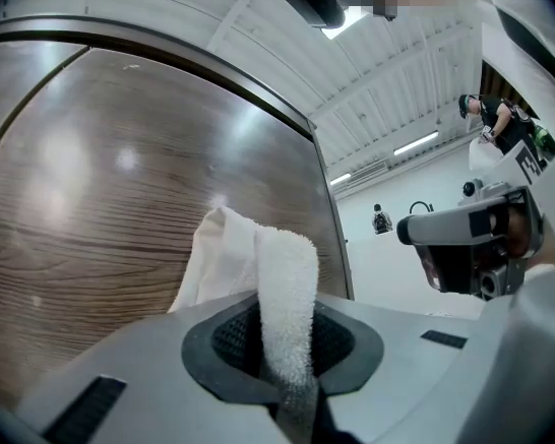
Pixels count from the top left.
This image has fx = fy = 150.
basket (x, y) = Not found
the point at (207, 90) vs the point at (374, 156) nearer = point at (207, 90)
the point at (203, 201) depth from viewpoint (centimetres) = 11.1
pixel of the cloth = (284, 271)
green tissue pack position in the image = Green tissue pack not found
